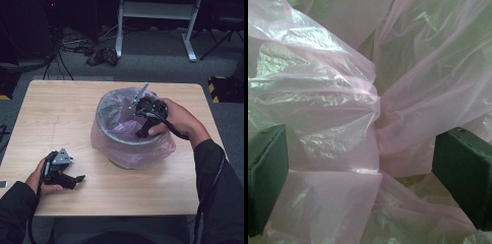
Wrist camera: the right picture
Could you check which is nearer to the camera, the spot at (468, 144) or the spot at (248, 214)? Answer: That's the spot at (248, 214).
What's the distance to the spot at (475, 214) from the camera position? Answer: I'd say 7.7 cm.
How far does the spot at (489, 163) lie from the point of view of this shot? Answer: About 7.2 cm from the camera.
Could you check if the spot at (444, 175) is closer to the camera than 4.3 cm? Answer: No
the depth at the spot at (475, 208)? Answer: I'd estimate 7.7 cm.
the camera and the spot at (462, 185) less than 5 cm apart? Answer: No
